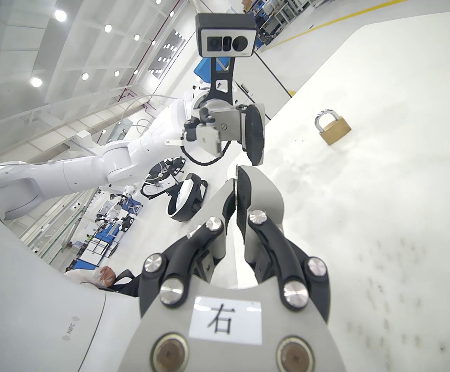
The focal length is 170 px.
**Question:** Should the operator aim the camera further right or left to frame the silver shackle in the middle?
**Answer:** right

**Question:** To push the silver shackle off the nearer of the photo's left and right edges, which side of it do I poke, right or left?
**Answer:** left

